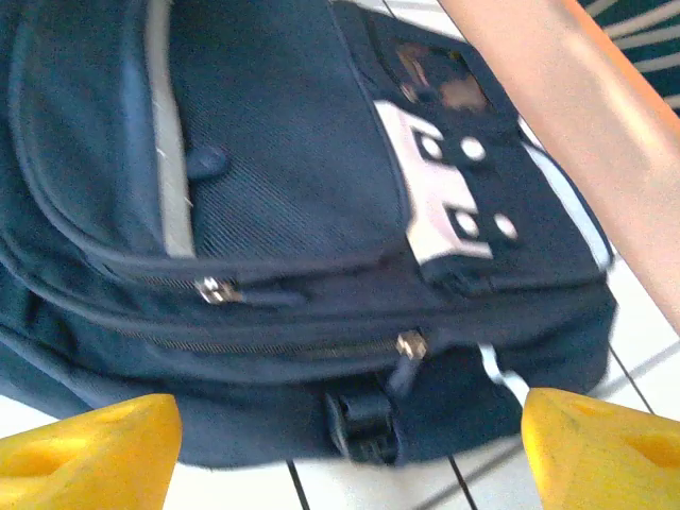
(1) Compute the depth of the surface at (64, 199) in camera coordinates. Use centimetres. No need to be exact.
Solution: 16 centimetres.
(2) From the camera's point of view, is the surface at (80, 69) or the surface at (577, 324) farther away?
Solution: The surface at (577, 324).
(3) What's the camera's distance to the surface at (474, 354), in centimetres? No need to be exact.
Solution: 24 centimetres.
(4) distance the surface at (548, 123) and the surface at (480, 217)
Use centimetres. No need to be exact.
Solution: 31 centimetres.
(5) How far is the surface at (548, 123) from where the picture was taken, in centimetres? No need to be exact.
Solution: 49 centimetres.
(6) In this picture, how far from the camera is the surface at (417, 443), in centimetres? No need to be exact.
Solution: 21 centimetres.
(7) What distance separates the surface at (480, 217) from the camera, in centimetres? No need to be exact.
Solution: 25 centimetres.
